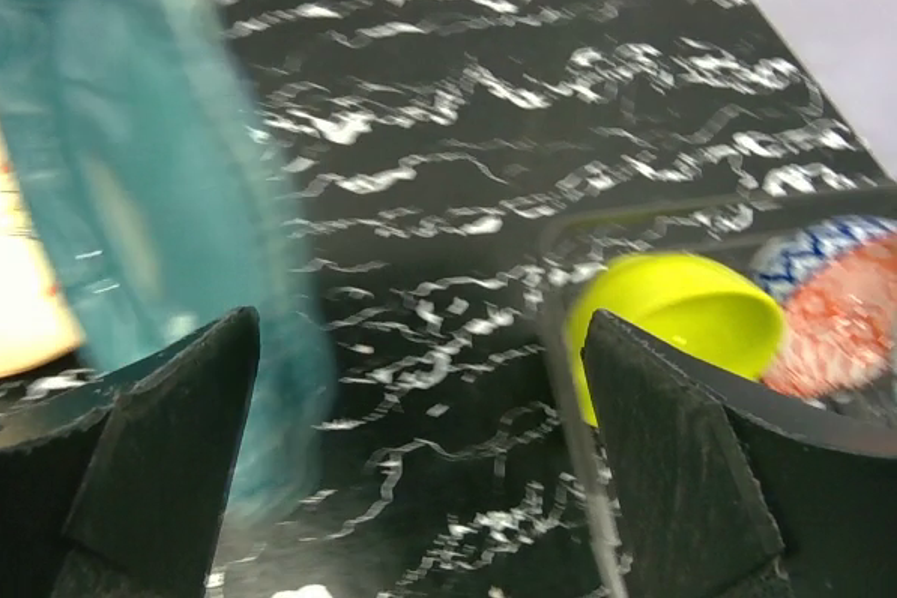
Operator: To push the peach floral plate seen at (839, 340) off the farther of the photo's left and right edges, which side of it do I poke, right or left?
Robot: Right
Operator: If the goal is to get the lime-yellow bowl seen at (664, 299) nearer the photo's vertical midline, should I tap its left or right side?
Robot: Right
